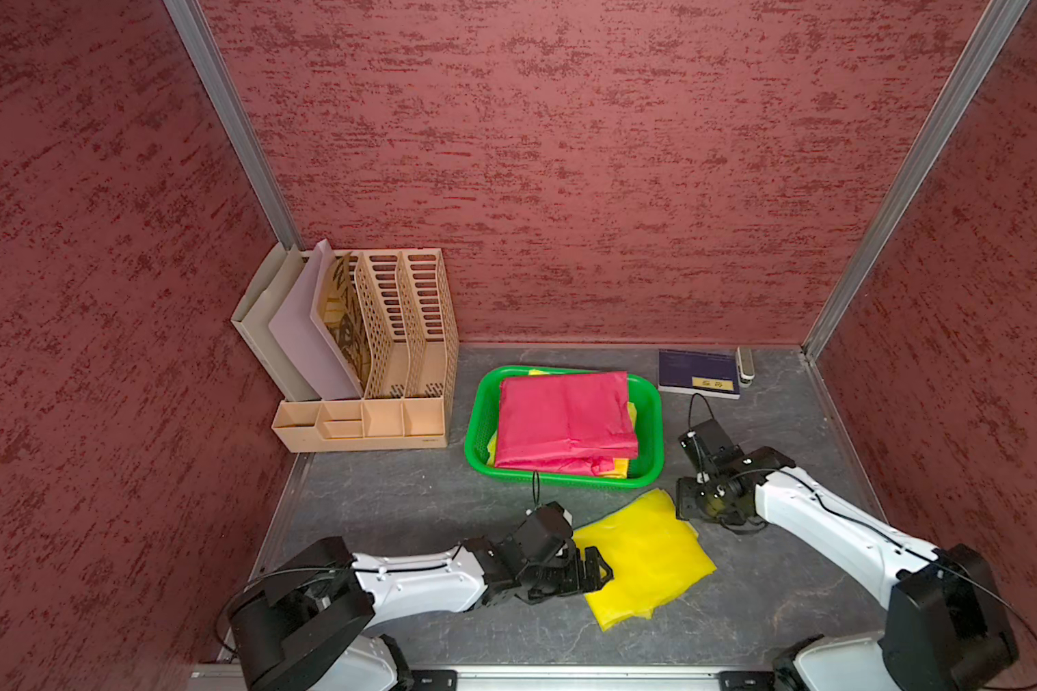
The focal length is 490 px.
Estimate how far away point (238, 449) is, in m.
0.882
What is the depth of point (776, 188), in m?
0.950
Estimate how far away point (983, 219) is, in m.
0.780
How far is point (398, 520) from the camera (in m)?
0.937
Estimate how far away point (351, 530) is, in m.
0.932
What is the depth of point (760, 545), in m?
0.915
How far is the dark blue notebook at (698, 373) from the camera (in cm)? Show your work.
Actual size ~ 18.5 cm
Opposite edges: (659, 370), (738, 376)
Size in pixels = sqrt((738 - 659)**2 + (376 - 370)**2) = 79 px
Distance = focal length * actual size / size in pixels = 490 * 18.5 / 79 = 114.7 cm
